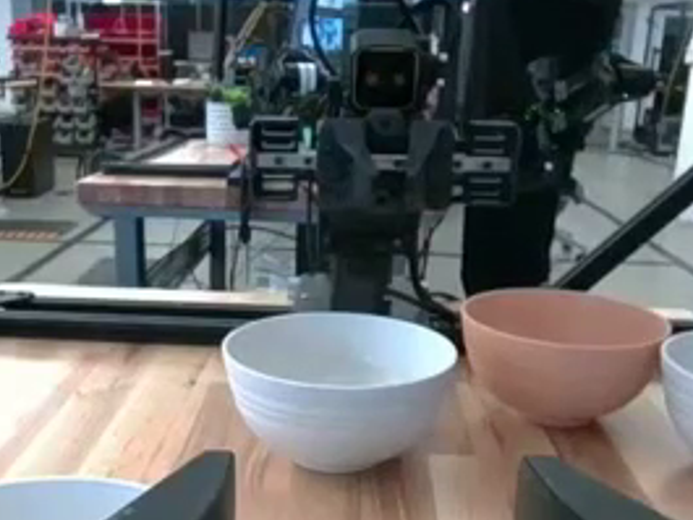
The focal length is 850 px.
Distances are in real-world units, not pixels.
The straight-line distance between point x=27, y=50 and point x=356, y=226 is 5.126m.
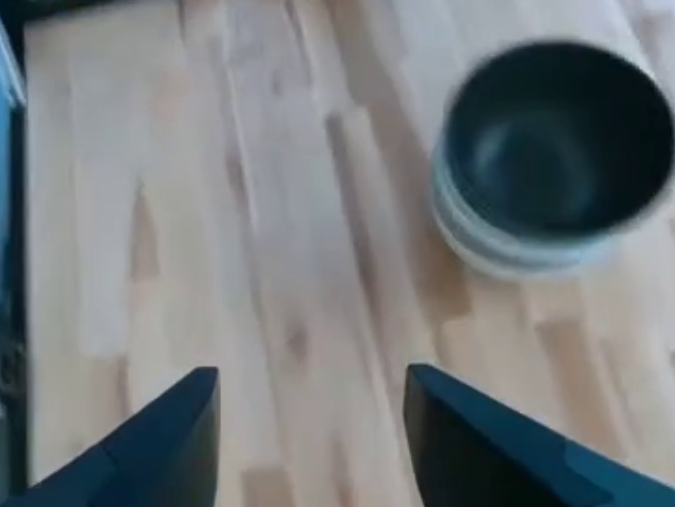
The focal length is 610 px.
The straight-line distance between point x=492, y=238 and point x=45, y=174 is 0.461m.
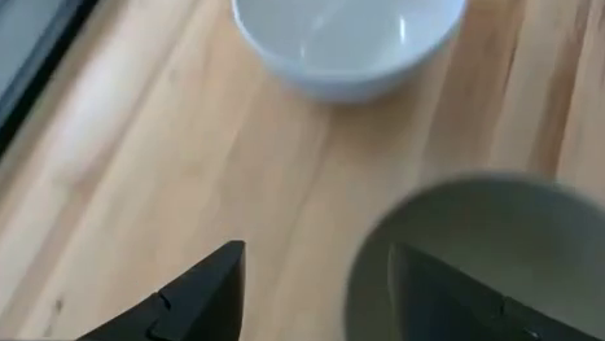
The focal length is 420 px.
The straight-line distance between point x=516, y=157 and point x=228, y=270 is 0.263m.
